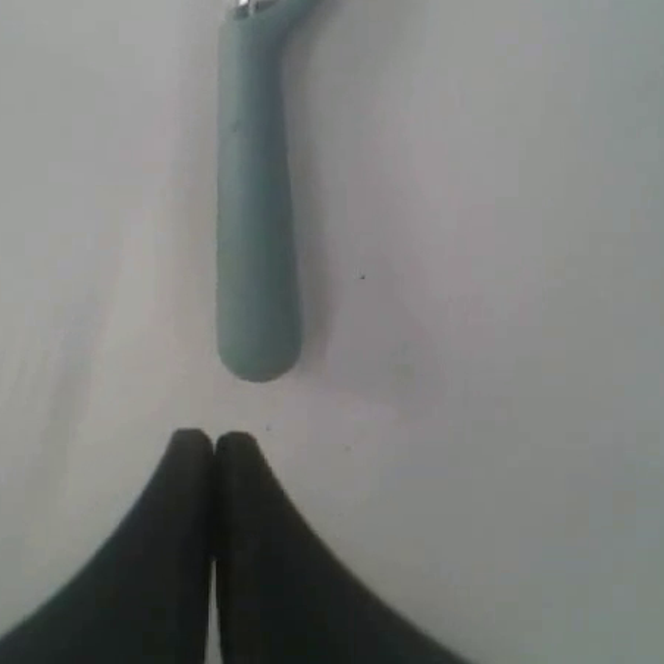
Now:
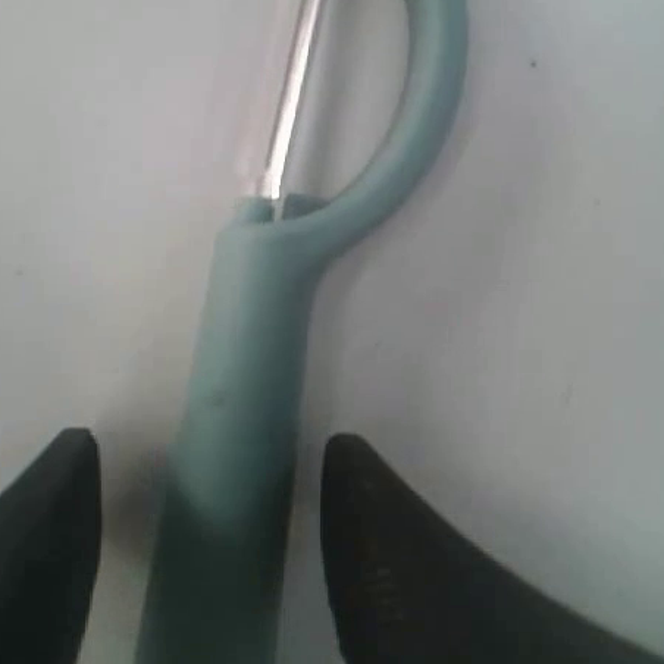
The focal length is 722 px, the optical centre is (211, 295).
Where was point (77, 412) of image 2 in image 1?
[167, 173]
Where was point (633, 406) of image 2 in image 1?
[511, 106]
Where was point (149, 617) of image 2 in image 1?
[230, 277]
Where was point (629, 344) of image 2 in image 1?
[500, 66]
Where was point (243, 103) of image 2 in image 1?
out of view
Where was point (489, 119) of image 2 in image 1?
out of view
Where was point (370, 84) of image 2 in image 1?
out of view
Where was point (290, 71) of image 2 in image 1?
out of view
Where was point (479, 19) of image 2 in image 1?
out of view
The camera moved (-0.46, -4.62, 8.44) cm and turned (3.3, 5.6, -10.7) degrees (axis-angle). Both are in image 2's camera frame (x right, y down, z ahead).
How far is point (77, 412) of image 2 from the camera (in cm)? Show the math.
Match in image 1: (167, 173)
Lens distortion: small
Without the rotation = (167, 173) rotated by (-3.3, -5.6, 10.7) degrees = (116, 202)
Disparity in y = 202 - 412 = -210 px
Pixels from centre = 202 - 295 = -93 px
Depth = (focal length * move down - pixels from centre * move ahead) / disparity = (722 * (-4.62) - (-93) * 8.44) / (-210) = (-3335.64 - (-784.92)) / (-210) = -2550.72 / (-210) = 12.1 cm
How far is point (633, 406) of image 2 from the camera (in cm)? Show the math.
Match in image 1: (511, 106)
Lens distortion: small
Without the rotation = (511, 106) rotated by (-3.3, -5.6, 10.7) degrees = (453, 205)
Disparity in y = 205 - 406 = -201 px
Pixels from centre = 205 - 295 = -90 px
Depth = (focal length * move down - pixels from centre * move ahead) / disparity = (722 * (-4.62) - (-90) * 8.44) / (-201) = (-3335.64 - (-759.6)) / (-201) = -2576.04 / (-201) = 12.8 cm
